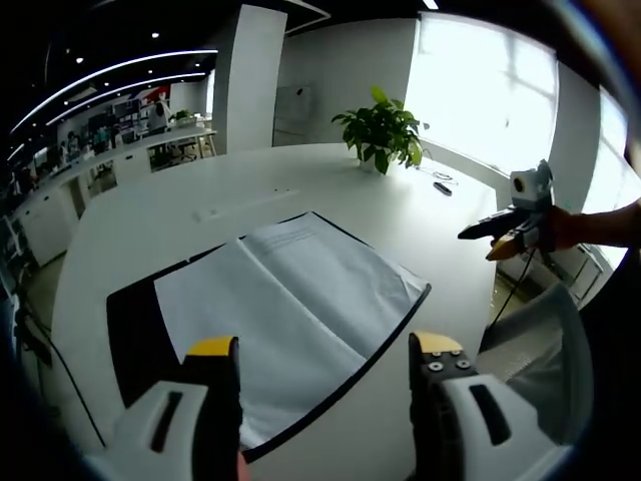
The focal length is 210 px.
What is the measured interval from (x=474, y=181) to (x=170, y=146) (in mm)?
4824

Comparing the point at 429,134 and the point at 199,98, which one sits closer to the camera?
the point at 429,134

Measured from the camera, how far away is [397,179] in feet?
2.80

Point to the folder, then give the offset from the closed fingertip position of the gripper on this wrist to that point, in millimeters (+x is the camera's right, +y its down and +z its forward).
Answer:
(291, 300), offset (-47, 24, 166)

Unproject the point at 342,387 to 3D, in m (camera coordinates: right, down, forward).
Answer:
(0.021, 0.164, 0.194)

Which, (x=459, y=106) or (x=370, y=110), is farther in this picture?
(x=459, y=106)

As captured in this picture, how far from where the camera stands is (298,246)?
37.8cm

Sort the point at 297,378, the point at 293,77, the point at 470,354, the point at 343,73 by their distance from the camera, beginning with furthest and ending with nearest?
the point at 293,77 > the point at 343,73 > the point at 470,354 > the point at 297,378

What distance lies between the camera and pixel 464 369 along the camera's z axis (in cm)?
6.0

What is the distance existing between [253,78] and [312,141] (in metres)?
1.39

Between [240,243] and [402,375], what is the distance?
0.33 m

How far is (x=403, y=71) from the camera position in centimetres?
180.2

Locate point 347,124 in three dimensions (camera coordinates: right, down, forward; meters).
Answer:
(0.110, -0.535, 0.872)

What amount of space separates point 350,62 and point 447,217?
281.5 cm

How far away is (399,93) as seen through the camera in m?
1.98

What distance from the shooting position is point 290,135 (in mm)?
3301

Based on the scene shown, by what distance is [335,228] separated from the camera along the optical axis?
0.45m

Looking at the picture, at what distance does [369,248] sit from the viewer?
0.40 metres
